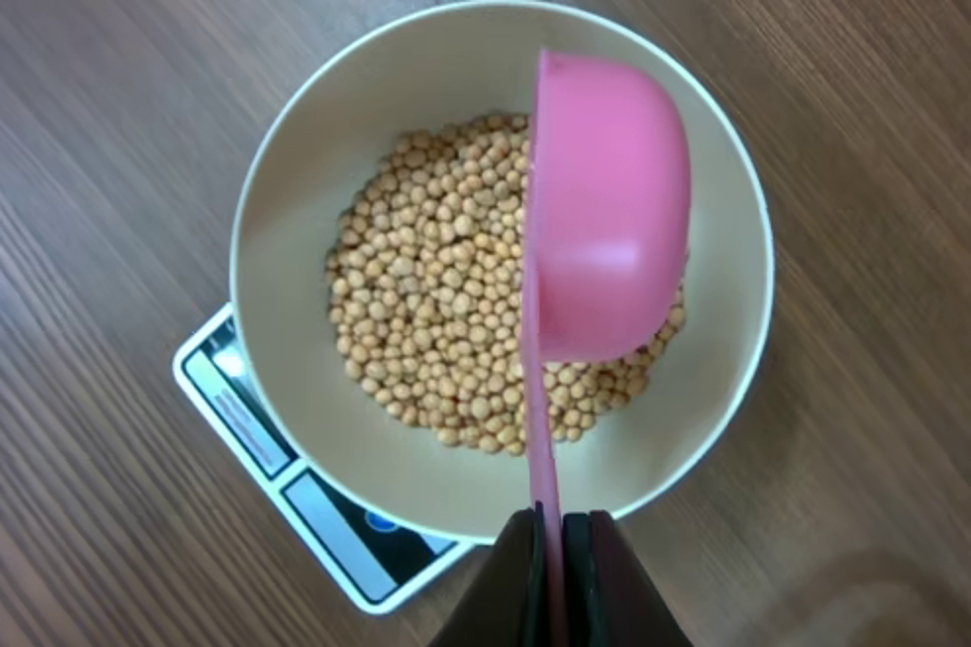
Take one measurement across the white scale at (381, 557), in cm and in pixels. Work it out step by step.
Real size ≈ 15.2 cm
Edges: (182, 346), (423, 585)
Size in pixels = √((423 - 182)² + (585 - 346)²) = 339 px
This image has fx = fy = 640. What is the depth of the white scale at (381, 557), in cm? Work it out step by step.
Depth = focal length · real size / size in pixels = 640 · 15.2 / 339 = 28.7 cm
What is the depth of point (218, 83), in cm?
30.2
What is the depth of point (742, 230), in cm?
20.2
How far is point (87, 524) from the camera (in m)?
0.300
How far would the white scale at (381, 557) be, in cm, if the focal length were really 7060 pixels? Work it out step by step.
Depth = focal length · real size / size in pixels = 7060 · 15.2 / 339 = 316.6 cm
